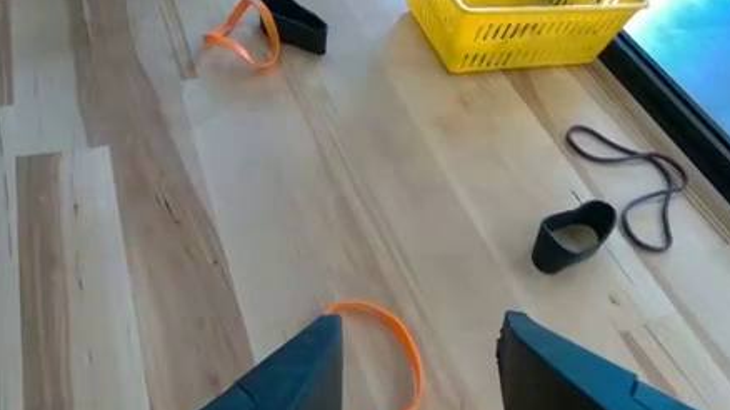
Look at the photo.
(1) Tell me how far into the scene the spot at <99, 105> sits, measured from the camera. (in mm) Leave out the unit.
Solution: 311
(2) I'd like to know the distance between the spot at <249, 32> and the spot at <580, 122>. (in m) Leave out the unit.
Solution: 0.235
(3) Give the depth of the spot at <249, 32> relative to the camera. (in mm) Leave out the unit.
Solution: 376
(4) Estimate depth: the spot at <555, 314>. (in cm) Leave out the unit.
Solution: 27.1
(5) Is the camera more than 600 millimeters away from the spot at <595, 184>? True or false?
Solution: False.
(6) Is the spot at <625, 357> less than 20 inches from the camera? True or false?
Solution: True.
